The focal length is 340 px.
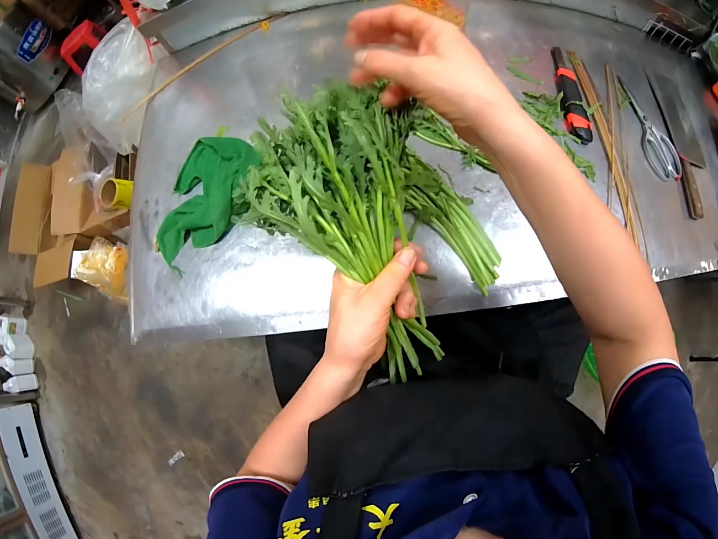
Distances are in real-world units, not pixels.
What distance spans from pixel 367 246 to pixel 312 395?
13.7cm

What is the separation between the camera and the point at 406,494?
192 mm

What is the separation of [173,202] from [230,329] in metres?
0.227

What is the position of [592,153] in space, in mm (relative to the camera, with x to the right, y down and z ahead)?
(377, -194, 433)

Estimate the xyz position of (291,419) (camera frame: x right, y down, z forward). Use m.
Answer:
(-0.064, 0.140, 0.293)

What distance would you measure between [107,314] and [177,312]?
1231 millimetres

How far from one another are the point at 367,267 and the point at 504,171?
130 mm

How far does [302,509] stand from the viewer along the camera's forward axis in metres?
0.192

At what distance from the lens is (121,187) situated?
30.31 inches

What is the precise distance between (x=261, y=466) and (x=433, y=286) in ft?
0.954

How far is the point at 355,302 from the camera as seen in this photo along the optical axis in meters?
0.266

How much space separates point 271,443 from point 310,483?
11.2 centimetres

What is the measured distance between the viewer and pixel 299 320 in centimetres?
43.1

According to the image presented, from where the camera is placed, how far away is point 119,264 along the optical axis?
708 mm

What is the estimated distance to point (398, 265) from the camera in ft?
0.893

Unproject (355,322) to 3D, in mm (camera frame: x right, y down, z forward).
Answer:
(-3, 41, 262)

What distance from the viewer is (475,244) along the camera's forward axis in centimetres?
40.1

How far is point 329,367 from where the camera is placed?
0.271 metres
